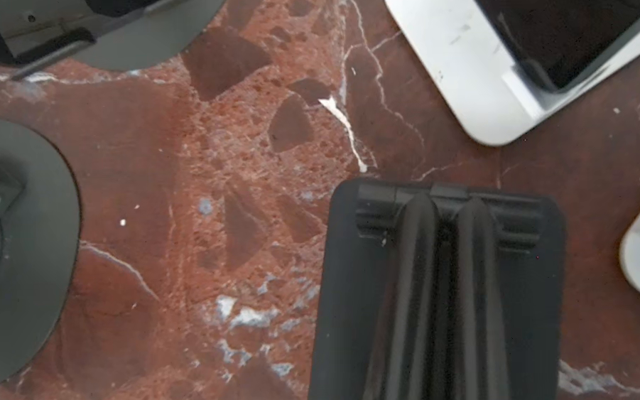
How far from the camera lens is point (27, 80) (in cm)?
18.2

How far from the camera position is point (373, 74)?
15.7 cm

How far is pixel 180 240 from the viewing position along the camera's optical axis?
16.4 cm

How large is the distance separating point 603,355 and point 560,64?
82 millimetres

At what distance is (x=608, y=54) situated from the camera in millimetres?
97

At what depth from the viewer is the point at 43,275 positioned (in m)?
0.171

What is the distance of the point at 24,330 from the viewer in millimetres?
170

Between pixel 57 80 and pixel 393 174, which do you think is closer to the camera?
pixel 393 174

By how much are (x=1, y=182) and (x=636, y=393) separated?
203mm

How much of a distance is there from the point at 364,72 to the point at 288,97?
2.6 cm

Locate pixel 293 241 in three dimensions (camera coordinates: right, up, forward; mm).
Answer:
(-7, -12, 156)

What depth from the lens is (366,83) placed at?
15.7 centimetres

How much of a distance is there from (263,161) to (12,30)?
69 mm

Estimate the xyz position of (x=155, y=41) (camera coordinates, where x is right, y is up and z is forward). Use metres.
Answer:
(-0.054, 0.050, 0.174)

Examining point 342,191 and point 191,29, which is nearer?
point 342,191

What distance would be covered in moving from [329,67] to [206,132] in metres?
0.045

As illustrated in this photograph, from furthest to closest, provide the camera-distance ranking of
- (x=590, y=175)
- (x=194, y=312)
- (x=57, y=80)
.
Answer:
1. (x=57, y=80)
2. (x=194, y=312)
3. (x=590, y=175)

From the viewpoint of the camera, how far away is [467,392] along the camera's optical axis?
80 mm

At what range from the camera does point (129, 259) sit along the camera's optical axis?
0.167m

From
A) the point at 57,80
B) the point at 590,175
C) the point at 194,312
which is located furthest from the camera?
the point at 57,80

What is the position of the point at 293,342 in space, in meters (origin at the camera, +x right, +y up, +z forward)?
(-0.007, -0.041, 0.152)

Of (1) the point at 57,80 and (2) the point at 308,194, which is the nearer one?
(2) the point at 308,194

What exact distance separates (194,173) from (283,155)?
0.096ft
